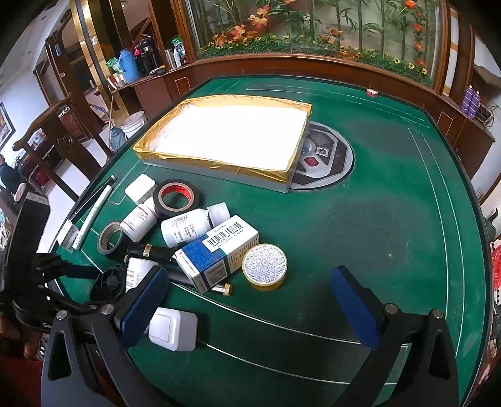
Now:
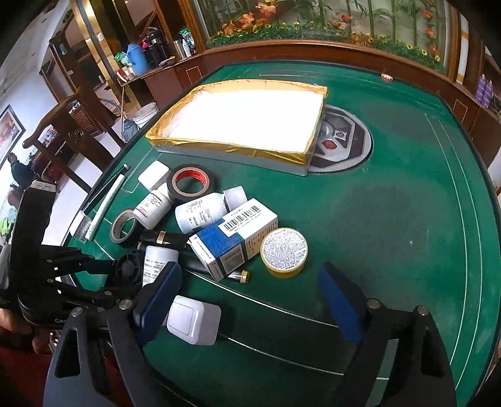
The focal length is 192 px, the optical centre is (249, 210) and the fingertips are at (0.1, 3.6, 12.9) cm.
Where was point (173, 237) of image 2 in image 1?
[159, 251]
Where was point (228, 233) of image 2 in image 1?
[211, 249]
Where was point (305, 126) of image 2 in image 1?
[287, 145]
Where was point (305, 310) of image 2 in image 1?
[287, 320]
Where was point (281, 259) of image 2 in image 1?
[262, 274]
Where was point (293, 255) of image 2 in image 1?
[273, 269]
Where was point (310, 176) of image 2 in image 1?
[292, 192]
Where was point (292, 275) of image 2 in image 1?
[273, 288]
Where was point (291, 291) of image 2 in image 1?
[273, 304]
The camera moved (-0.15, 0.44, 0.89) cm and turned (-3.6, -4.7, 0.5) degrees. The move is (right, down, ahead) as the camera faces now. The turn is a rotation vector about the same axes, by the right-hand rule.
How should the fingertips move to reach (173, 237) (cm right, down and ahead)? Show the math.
In image 1: (159, 251)
Lens distortion: small
With the camera's turn undone = (159, 251) rotated by (3.6, 4.7, -0.5) degrees = (179, 238)
Shift in x = 179 - 173 = 6 px, too small to triangulate
Depth by eye ~ 20.3 cm
Right of the camera ~ -8.5 cm
Down from the camera ~ 3.0 cm
Offset = (right, down, depth) - fingertips = (-8.5, 3.0, 20.3) - (0.1, 3.6, 12.9) = (-8.6, -0.6, 7.4) cm
Between the fingers? no
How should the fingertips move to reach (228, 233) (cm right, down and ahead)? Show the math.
In image 1: (211, 249)
Lens distortion: small
With the camera's turn undone = (211, 249) rotated by (3.6, 4.7, -0.5) degrees = (228, 236)
Shift in y = 236 - 233 = 3 px, too small to triangulate
Depth by eye ~ 16.3 cm
Right of the camera = (x - centre x) * depth / focal length = (228 - 249) * 16.3 / 192 = -1.8 cm
Down from the camera = (y - centre y) * depth / focal length = (233 - 210) * 16.3 / 192 = 2.0 cm
Offset = (right, down, depth) - fingertips = (-1.8, 2.0, 16.3) - (0.1, 3.6, 12.9) = (-1.9, -1.6, 3.4) cm
Between the fingers? no
